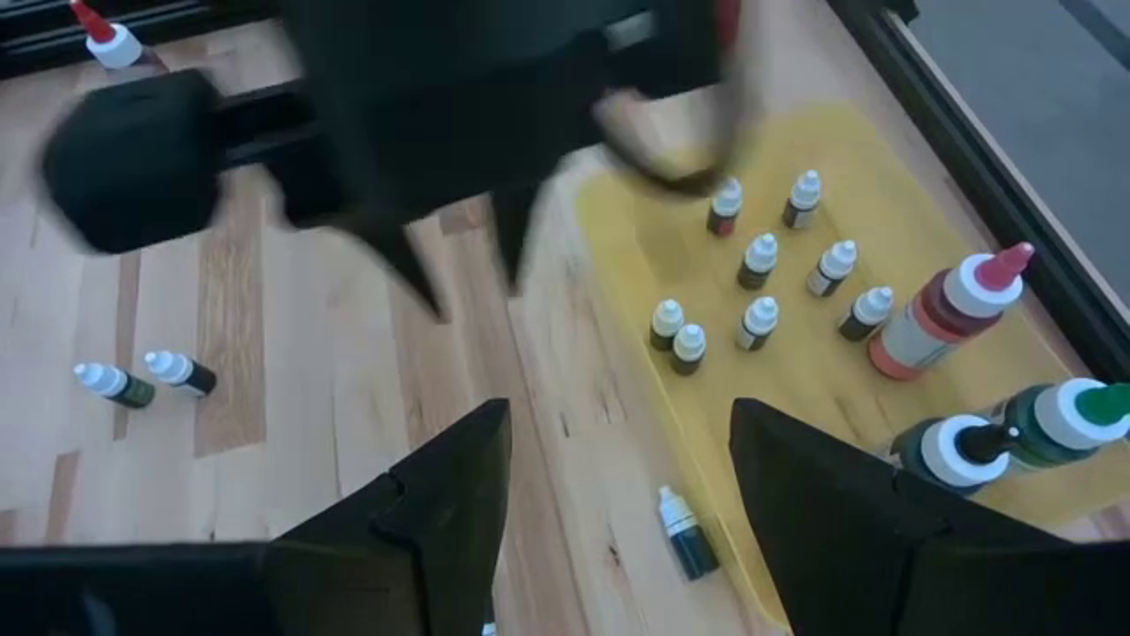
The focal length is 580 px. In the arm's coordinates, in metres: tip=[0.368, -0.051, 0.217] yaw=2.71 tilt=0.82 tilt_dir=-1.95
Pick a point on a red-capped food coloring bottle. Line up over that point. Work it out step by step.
Red-capped food coloring bottle: pixel (956, 308)
Spot straight below the gripper: (608, 543)
Gap right in the image ≈ 0.169 m
Gap up in the image ≈ 0.097 m
Image right, in the arm's axes = (cos(yaw), sin(yaw)) = (cos(2.71), sin(2.71)) = (-0.908, 0.418)
Image up, in the arm's axes = (-sin(yaw), cos(yaw)) = (-0.418, -0.908)
Move = gap right · image right + gap up · image up = 0.169 · (-0.908, 0.418) + 0.097 · (-0.418, -0.908) = (-0.194, -0.017) m
Target = tip + move = (0.368, -0.051) + (-0.194, -0.017) = (0.174, -0.068) m
Length of the move = √((-0.194)² + (-0.017)²) = 0.195 m
Lined up already (within 0.02 m)? 0.195 ≥ 0.02, so no
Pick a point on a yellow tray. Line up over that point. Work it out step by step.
Yellow tray: pixel (661, 258)
Spot straight below the gripper: (608, 543)
Gap right in the image ≈ 0.041 m
Gap up in the image ≈ 0.179 m
Image right, in the arm's axes = (cos(yaw), sin(yaw)) = (cos(2.71), sin(2.71)) = (-0.908, 0.418)
Image up, in the arm's axes = (-sin(yaw), cos(yaw)) = (-0.418, -0.908)
Move = gap right · image right + gap up · image up = 0.041 · (-0.908, 0.418) + 0.179 · (-0.418, -0.908) = (-0.112, -0.145) m
Target = tip + move = (0.368, -0.051) + (-0.112, -0.145) = (0.256, -0.196) m
Length of the move = √((-0.112)² + (-0.145)²) = 0.183 m
Lined up already (within 0.02 m)? 0.183 ≥ 0.02, so no
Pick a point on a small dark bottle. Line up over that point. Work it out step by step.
Small dark bottle: pixel (869, 311)
Spot straight below the gripper: (608, 543)
Gap right in the image ≈ 0.153 m
Gap up in the image ≈ 0.121 m
Image right, in the arm's axes = (cos(yaw), sin(yaw)) = (cos(2.71), sin(2.71)) = (-0.908, 0.418)
Image up, in the arm's axes = (-sin(yaw), cos(yaw)) = (-0.418, -0.908)
Move = gap right · image right + gap up · image up = 0.153 · (-0.908, 0.418) + 0.121 · (-0.418, -0.908) = (-0.190, -0.046) m
Target = tip + move = (0.368, -0.051) + (-0.190, -0.046) = (0.178, -0.097) m
Length of the move = √((-0.190)² + (-0.046)²) = 0.195 m
Lined up already (within 0.02 m)? 0.195 ≥ 0.02, so no
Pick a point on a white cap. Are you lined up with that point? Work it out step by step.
White cap: pixel (806, 188)
Spot straight below the gripper: (608, 543)
Gap right in the image ≈ 0.131 m
Gap up in the image ≈ 0.207 m
Image right, in the arm's axes = (cos(yaw), sin(yaw)) = (cos(2.71), sin(2.71)) = (-0.908, 0.418)
Image up, in the arm's axes = (-sin(yaw), cos(yaw)) = (-0.418, -0.908)
Move = gap right · image right + gap up · image up = 0.131 · (-0.908, 0.418) + 0.207 · (-0.418, -0.908) = (-0.205, -0.133) m
Target = tip + move = (0.368, -0.051) + (-0.205, -0.133) = (0.163, -0.184) m
Length of the move = √((-0.205)² + (-0.133)²) = 0.244 m
Lined up (within 0.02 m)? 0.244 ≥ 0.02, so no
